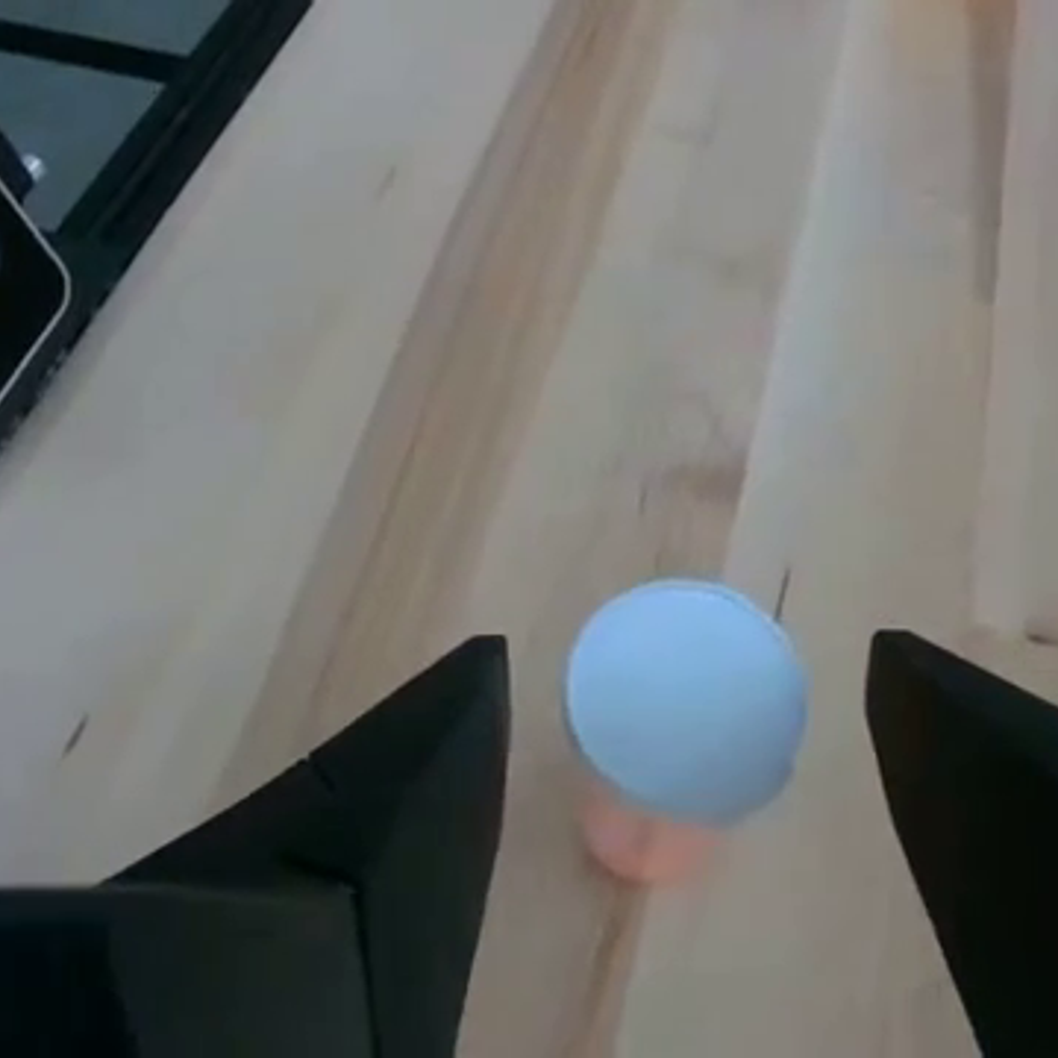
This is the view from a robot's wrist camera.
The white cap at (689,689): how wide (inches)? around 1.0 inches
How far off is the white cap at (689,689) from whoever took this picture (inches)? around 4.0 inches
